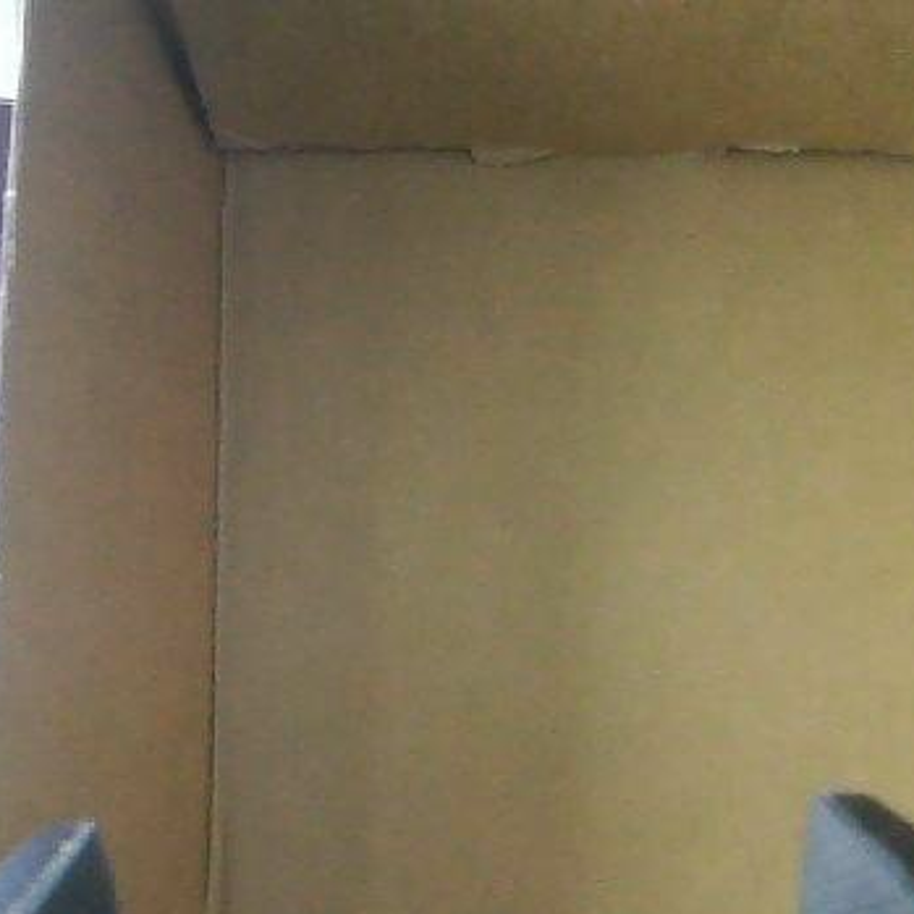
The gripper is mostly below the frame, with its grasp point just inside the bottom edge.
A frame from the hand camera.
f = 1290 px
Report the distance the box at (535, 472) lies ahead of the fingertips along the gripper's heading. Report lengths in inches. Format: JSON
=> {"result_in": 7.1}
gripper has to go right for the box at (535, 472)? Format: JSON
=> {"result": true}
